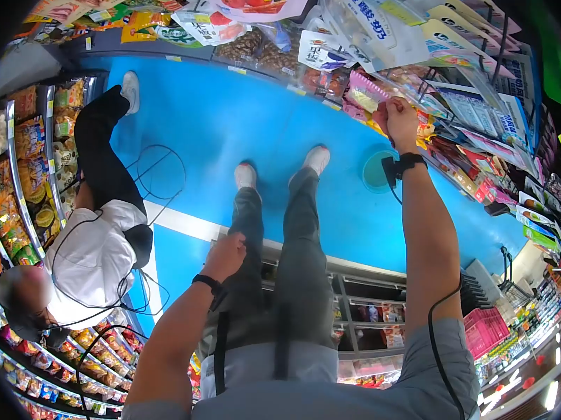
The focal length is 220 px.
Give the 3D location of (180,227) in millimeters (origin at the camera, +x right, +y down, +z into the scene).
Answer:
(-704, 118, 1405)

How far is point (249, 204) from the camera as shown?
1.065 metres

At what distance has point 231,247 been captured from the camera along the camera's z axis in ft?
1.777

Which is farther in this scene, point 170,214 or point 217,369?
point 170,214

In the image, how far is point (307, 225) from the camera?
82.3 cm

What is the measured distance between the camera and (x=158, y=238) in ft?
4.696

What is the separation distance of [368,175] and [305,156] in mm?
366

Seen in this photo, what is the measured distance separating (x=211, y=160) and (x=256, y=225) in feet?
1.561

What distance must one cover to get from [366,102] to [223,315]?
74.3 centimetres

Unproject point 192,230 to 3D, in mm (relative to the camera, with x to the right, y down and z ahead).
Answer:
(-591, 135, 1354)

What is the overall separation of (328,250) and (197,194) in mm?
1042

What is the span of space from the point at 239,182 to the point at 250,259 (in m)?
0.472

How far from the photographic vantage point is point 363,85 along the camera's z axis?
46.7 cm

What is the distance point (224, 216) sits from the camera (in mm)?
1255

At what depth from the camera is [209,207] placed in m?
1.262

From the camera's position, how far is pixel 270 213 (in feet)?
4.232

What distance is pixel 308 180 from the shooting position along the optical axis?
3.329 feet

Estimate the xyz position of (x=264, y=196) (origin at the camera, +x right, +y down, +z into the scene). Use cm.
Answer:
(-9.1, -7.8, 122.5)

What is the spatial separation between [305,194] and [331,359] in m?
0.689
